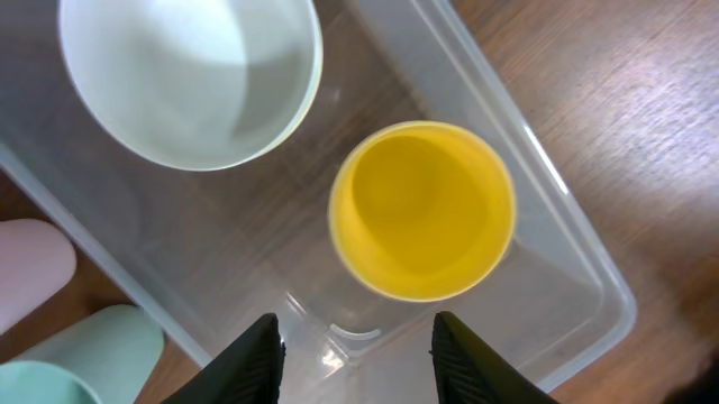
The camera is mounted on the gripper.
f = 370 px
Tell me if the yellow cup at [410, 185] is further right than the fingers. Yes
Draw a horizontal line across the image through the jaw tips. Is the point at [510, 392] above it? No
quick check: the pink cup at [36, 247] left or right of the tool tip Left
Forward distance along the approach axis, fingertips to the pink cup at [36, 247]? ~12.9 cm
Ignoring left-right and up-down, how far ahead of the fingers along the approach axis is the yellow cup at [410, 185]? ~15.6 cm
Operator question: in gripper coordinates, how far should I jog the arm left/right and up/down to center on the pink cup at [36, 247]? Left 21.3 cm, then down 5.8 cm
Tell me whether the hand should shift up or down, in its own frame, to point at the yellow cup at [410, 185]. Down
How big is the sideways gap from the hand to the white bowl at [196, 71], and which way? Left 9.7 cm
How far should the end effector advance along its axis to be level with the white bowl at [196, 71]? ~15.6 cm
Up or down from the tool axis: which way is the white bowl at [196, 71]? Up
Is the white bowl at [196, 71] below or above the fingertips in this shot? Above
